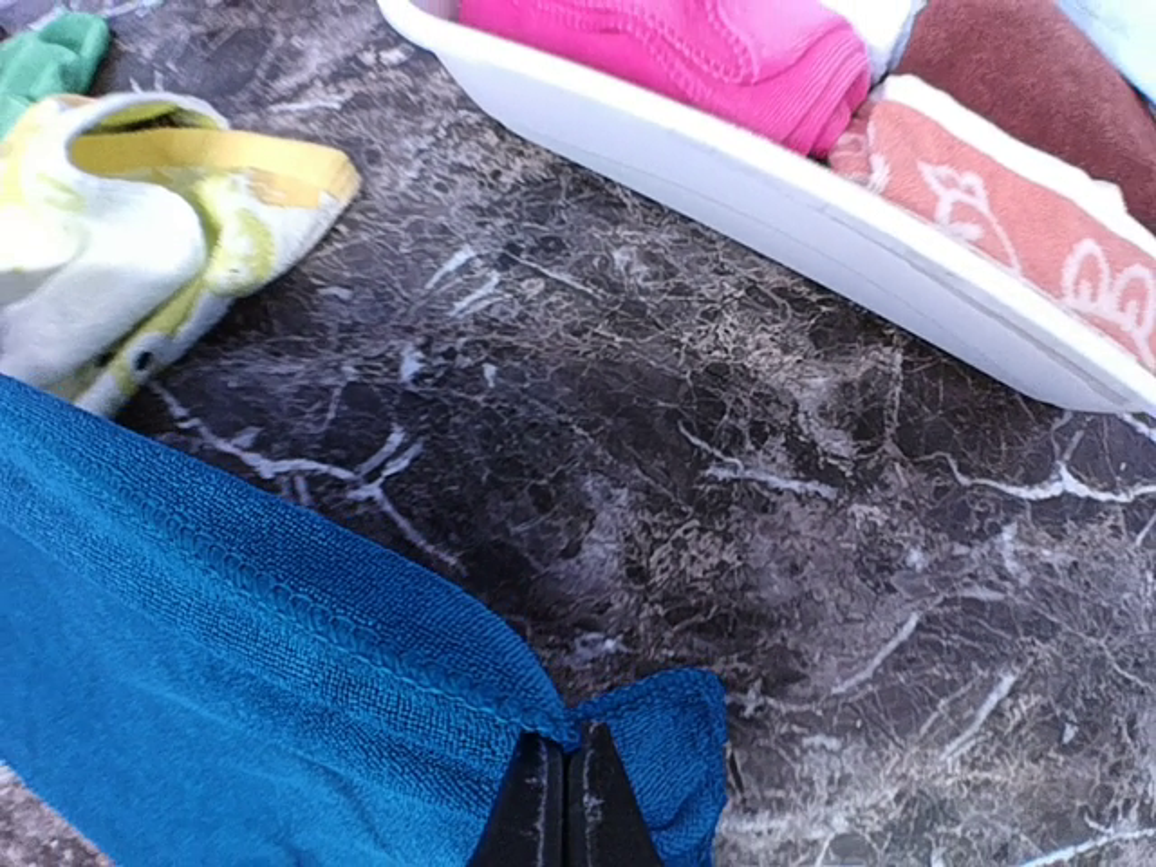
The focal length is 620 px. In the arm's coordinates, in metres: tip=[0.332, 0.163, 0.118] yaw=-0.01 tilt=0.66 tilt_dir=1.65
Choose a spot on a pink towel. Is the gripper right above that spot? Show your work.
Pink towel: at (777, 67)
Where the gripper would land: (587, 658)
Error right in the image ≈ 0.066 m
Error up in the image ≈ 0.179 m
Image right, in the arm's axes = (cos(yaw), sin(yaw)) = (cos(-0.01), sin(-0.01)) = (1.000, -0.010)
Image up, in the arm's axes = (-sin(yaw), cos(yaw)) = (0.010, 1.000)
Move = error right × image right + error up × image up = 0.066 × (1.000, -0.010) + 0.179 × (0.010, 1.000) = (0.068, 0.178) m
New position = tip + move = (0.332, 0.163) + (0.068, 0.178) = (0.400, 0.341) m
Length of the move = √(0.068² + 0.178²) = 0.191 m
Lined up (within 0.02 m)? 0.191 ≥ 0.02, so no
